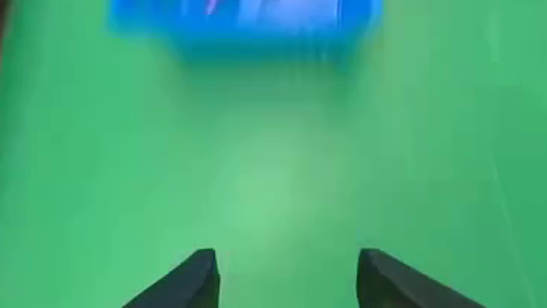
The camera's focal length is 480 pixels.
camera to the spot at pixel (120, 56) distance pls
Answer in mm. 259 mm.
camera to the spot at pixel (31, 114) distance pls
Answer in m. 0.256 m.
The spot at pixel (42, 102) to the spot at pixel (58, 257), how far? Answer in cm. 8.5 cm.
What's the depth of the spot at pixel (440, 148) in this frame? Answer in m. 0.232 m.
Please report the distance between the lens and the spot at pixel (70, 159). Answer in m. 0.248 m.
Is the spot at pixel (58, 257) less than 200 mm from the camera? Nope.
